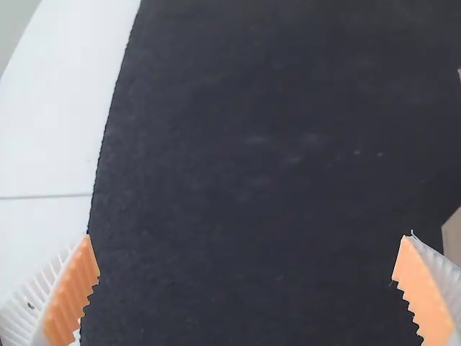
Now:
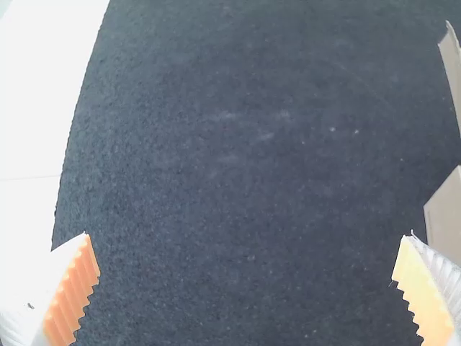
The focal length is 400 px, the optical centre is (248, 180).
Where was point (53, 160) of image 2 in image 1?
[85, 179]
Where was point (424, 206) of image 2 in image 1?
[442, 226]
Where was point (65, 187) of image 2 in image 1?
[97, 208]
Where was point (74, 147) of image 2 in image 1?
[105, 168]
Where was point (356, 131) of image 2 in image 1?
[380, 154]
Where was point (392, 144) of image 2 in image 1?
[414, 166]
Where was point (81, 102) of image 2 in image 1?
[110, 123]
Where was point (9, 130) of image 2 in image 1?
[38, 148]
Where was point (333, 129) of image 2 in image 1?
[357, 152]
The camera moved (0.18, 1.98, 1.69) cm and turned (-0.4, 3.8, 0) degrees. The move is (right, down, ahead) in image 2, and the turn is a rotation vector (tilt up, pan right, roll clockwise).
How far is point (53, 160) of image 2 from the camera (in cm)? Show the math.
In image 1: (85, 179)
Lens distortion: too large to triangulate
Estimated depth ≈ 40.8 cm
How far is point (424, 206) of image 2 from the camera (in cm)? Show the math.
In image 1: (442, 226)
Lens distortion: too large to triangulate
Estimated depth ≈ 35.9 cm
